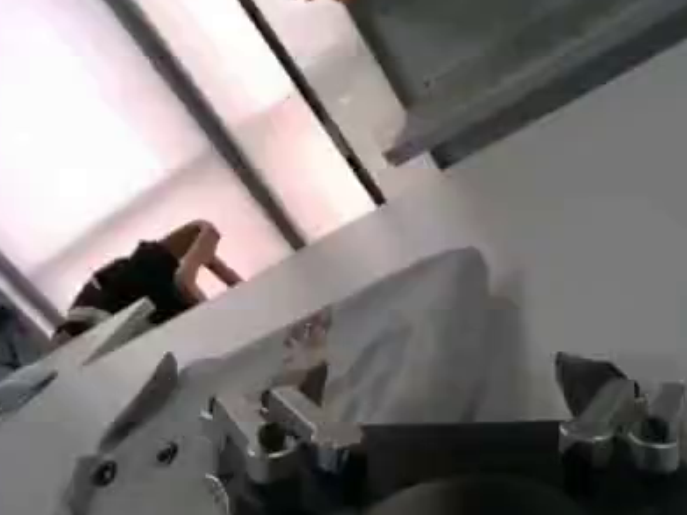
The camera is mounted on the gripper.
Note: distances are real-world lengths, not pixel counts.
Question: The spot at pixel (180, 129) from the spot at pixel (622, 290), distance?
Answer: 6.4 feet

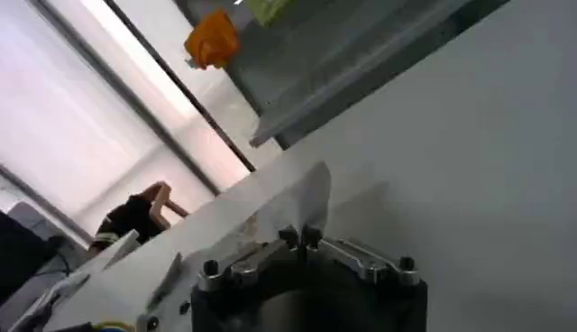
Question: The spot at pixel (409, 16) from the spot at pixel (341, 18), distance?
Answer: 1.0 feet

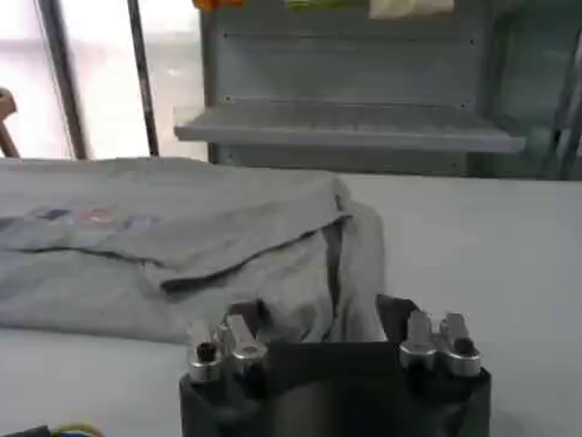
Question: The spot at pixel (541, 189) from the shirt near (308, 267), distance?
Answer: 1.1 feet

